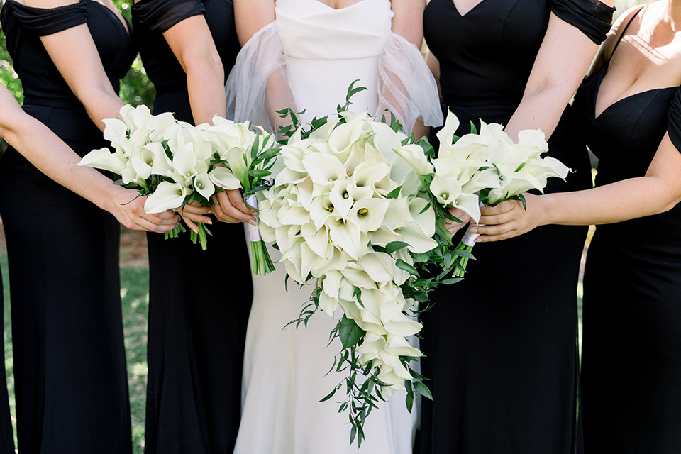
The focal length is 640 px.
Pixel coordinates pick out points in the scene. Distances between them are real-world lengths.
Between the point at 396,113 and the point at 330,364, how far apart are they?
106 centimetres

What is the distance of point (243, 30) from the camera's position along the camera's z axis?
8.73 feet

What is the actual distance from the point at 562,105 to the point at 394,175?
36.6 inches

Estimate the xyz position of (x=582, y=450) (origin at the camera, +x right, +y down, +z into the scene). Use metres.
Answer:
(0.99, 0.92, 2.64)

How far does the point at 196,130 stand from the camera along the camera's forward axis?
1.77 meters

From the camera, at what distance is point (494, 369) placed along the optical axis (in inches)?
104

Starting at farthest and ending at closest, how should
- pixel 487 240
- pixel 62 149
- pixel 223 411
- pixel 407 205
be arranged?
1. pixel 223 411
2. pixel 62 149
3. pixel 487 240
4. pixel 407 205

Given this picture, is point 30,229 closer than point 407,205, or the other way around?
point 407,205

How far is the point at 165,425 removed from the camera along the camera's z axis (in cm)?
279

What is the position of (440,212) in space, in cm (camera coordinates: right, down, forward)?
(27, -4, 171)

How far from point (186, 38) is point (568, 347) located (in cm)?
195

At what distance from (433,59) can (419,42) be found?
0.35 m

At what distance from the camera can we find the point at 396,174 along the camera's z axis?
5.57 feet

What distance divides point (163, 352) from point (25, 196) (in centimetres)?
90

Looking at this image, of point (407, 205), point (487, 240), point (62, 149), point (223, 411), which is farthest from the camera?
point (223, 411)

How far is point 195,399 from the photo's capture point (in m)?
2.85

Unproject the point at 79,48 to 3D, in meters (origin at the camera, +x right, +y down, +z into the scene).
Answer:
(-1.04, -0.71, 2.55)

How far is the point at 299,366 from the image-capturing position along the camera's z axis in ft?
8.90

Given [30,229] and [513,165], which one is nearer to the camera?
[513,165]

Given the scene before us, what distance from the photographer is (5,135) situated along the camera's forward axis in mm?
2461

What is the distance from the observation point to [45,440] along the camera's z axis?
109 inches

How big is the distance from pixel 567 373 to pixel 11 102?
2.43 m

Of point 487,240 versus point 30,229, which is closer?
point 487,240
